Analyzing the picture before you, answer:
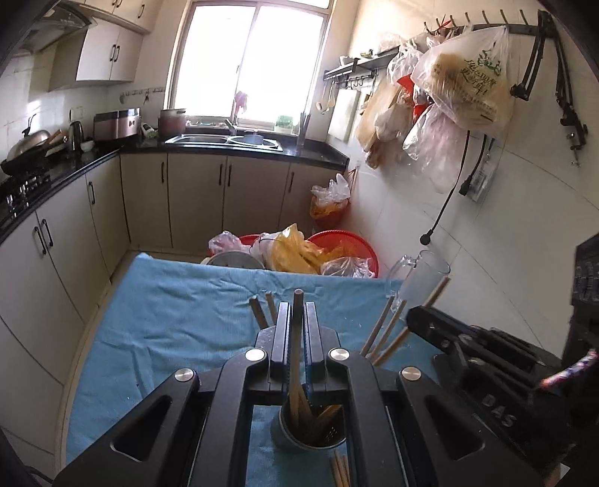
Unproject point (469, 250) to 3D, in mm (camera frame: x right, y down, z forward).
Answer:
(462, 3, 497)

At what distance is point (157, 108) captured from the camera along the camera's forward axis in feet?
4.282

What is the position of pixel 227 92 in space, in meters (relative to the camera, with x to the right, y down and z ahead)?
(-0.565, -1.249, 1.461)

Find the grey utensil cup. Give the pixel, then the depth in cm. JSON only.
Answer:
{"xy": [309, 431], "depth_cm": 19.1}

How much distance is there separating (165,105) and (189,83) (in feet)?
0.875

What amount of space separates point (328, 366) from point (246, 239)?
0.849 metres

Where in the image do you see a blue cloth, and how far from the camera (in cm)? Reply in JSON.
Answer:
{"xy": [180, 311], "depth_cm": 36.4}

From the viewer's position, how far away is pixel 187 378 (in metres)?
0.063

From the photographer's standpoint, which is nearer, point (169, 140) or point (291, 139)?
point (169, 140)

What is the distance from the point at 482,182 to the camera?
17.37 inches

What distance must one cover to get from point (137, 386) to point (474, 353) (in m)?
0.383

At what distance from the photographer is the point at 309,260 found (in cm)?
85.0

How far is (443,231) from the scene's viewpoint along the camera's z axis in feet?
1.948

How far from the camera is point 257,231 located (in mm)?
1504

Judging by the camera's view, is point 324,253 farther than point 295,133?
No

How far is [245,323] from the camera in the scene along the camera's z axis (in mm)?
383

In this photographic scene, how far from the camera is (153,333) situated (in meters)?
0.309

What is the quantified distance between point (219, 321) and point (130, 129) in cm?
140.2

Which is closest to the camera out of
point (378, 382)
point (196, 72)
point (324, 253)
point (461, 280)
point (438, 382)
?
point (378, 382)

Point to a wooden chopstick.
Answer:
[297,333]
